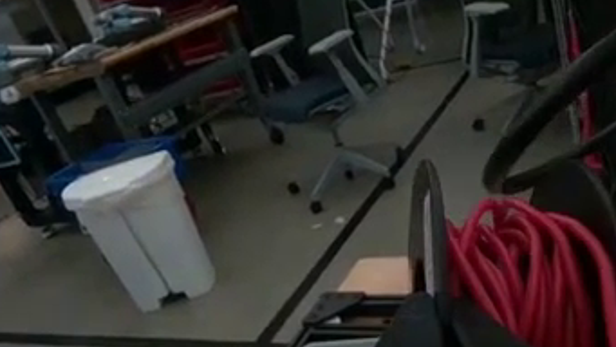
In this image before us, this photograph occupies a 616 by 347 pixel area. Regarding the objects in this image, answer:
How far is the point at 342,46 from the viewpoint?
286.0 cm

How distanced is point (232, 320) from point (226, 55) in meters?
2.382

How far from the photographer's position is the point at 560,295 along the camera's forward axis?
0.377 ft

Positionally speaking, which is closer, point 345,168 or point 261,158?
point 345,168

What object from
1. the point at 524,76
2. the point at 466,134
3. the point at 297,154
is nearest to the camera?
the point at 524,76

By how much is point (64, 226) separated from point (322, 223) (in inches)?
82.51

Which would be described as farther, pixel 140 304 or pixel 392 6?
pixel 392 6

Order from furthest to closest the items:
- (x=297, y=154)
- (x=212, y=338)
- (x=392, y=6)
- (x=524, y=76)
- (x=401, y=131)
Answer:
(x=392, y=6)
(x=297, y=154)
(x=401, y=131)
(x=524, y=76)
(x=212, y=338)

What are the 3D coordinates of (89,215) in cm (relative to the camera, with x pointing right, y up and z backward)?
(-87.5, -17.9, -252.4)

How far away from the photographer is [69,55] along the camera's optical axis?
3.595 meters

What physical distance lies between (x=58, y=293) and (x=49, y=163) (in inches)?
39.08

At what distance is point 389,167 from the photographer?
10.253 ft

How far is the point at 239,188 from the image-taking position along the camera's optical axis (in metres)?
3.809

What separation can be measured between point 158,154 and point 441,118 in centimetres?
184.5

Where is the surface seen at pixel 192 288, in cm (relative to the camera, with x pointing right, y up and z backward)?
(-51.1, -52.1, -270.8)

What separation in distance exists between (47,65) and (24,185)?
0.800 m

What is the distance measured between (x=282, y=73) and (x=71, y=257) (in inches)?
66.05

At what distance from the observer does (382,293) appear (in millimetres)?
705

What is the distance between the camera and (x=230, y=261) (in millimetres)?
2910

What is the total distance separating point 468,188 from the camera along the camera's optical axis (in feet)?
8.815

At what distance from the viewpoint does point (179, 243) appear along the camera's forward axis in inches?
103.48

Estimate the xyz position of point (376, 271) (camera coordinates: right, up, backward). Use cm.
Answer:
(9.3, -13.2, -77.7)

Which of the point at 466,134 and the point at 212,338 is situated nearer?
the point at 212,338
